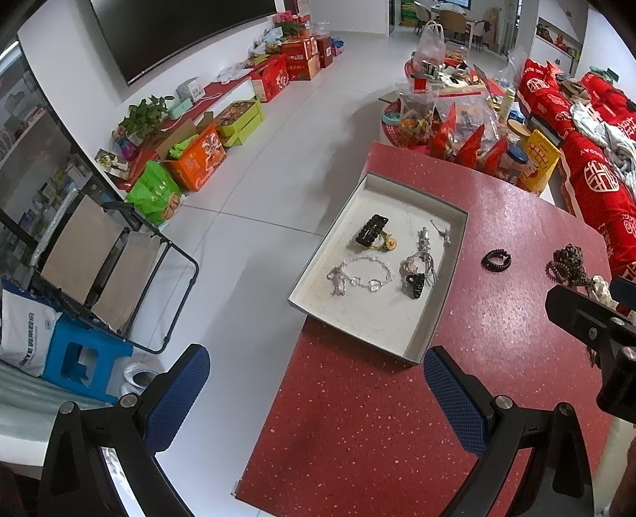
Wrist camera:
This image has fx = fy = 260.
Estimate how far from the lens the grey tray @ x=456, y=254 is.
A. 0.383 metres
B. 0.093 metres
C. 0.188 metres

A

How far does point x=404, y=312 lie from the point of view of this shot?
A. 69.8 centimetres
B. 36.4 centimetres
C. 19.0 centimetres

B

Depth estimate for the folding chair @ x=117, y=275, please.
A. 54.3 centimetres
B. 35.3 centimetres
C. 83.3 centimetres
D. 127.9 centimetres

C

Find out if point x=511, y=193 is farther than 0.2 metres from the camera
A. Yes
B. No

A

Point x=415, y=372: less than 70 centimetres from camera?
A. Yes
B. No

A

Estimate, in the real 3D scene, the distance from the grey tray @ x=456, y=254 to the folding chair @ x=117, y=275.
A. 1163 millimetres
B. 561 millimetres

A

